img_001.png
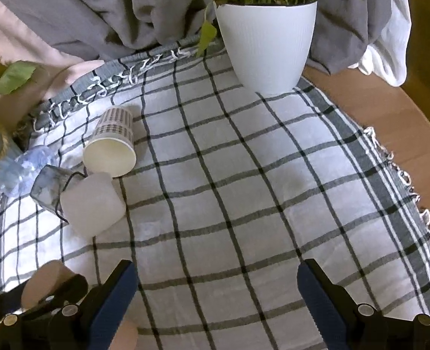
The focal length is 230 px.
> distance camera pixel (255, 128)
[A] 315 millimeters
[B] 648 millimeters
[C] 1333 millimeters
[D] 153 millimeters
[A]
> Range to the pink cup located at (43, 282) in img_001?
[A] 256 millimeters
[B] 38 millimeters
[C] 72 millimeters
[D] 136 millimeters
[D]
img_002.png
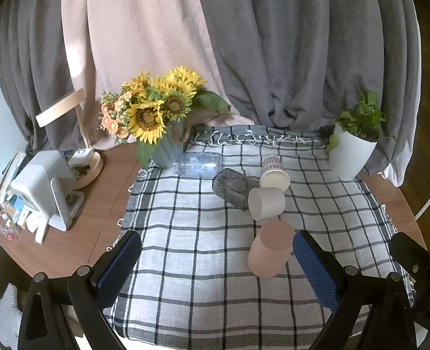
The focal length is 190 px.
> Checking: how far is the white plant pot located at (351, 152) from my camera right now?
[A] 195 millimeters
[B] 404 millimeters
[B]
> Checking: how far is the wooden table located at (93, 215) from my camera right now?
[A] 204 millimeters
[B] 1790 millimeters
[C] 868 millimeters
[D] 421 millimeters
[D]
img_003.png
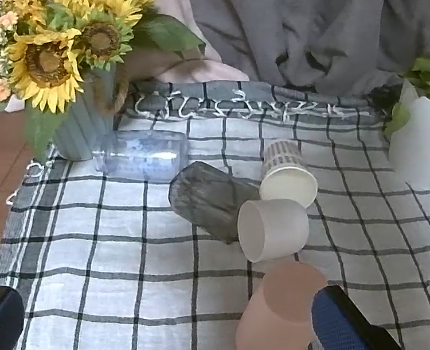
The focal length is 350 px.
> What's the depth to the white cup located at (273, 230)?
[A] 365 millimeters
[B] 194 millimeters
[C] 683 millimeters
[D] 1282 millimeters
[A]
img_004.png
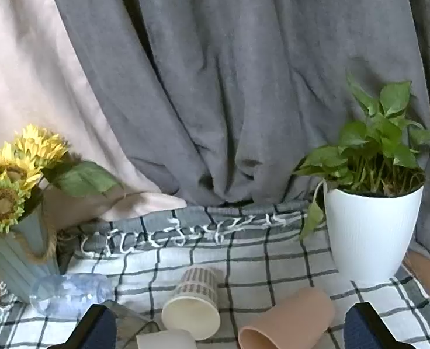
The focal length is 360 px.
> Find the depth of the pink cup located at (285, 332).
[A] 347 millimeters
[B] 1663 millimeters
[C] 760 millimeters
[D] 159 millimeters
[A]
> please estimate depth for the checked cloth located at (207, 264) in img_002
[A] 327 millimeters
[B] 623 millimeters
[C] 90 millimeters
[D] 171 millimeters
[A]
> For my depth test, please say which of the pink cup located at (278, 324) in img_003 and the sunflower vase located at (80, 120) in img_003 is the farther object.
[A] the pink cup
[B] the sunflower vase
[B]
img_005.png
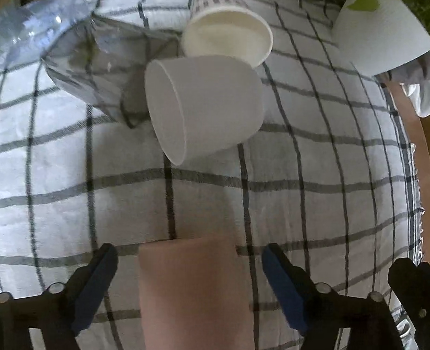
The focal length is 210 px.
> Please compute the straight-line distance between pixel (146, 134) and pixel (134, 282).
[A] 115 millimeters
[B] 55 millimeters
[A]
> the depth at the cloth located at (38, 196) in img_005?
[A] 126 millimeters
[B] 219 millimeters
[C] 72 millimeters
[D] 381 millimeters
[A]
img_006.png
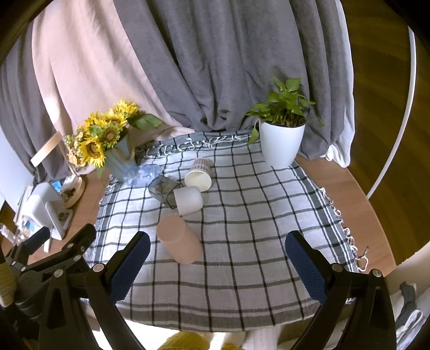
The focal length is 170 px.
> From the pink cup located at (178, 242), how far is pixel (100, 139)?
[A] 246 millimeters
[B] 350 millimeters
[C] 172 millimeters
[B]
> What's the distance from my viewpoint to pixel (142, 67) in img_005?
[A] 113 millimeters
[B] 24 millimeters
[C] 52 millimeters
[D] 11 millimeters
[A]
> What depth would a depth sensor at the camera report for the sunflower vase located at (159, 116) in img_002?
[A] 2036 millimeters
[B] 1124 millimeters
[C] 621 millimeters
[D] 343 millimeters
[D]
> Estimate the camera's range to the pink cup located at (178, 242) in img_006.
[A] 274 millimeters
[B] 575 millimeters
[A]
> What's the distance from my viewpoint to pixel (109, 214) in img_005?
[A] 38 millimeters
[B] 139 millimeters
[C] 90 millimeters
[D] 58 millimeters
[B]
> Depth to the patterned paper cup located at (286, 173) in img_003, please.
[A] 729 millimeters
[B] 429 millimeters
[B]
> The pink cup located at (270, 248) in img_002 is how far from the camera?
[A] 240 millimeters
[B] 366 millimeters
[A]
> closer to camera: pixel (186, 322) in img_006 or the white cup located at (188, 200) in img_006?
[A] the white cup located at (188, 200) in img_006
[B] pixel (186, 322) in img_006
[B]
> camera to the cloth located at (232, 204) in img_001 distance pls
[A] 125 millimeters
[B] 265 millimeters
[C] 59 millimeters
[B]
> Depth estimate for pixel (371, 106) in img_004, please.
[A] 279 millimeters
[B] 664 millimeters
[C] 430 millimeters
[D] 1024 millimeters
[C]
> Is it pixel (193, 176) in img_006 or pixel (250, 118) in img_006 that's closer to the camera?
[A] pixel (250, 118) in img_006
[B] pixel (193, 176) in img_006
[B]
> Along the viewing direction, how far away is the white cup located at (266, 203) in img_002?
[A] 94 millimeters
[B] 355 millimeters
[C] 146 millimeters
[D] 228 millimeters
[B]
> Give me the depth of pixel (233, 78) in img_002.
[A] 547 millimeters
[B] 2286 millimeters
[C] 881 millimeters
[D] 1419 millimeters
[A]
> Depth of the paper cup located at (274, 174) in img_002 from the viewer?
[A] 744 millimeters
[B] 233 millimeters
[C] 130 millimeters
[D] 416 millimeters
[D]
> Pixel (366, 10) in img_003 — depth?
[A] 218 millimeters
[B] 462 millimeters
[B]
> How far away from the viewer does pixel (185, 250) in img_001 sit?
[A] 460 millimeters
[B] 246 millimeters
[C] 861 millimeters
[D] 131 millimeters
[B]
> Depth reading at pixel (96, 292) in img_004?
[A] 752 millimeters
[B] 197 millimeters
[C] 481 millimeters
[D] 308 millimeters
[C]
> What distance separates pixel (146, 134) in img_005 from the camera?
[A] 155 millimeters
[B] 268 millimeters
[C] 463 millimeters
[A]
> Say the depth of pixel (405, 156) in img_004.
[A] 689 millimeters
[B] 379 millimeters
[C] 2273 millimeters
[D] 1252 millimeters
[B]
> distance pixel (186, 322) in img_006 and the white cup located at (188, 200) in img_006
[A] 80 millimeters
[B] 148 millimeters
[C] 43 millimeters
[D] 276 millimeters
[D]
